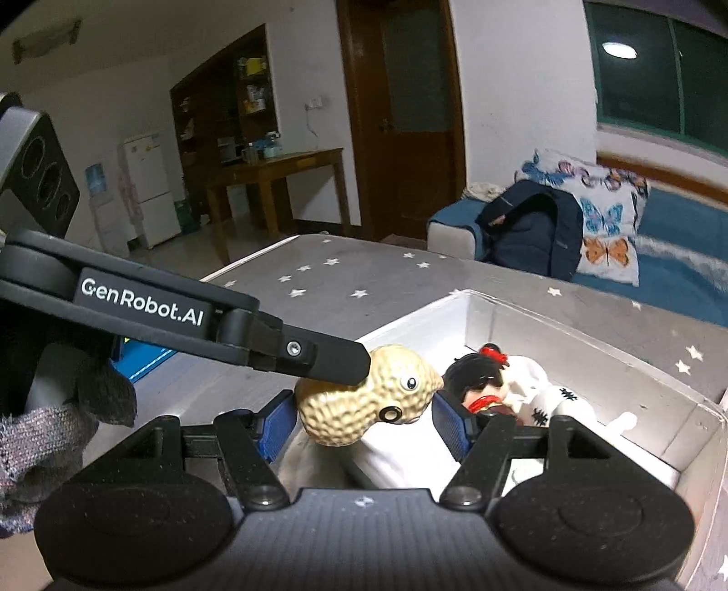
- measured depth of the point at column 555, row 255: 1.04 m
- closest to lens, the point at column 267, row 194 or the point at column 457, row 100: The point at column 457, row 100
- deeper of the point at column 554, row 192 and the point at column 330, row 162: The point at column 330, row 162
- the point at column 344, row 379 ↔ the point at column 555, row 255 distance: 1.16 m
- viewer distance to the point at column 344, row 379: 0.13 m
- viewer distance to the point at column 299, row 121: 2.44 m
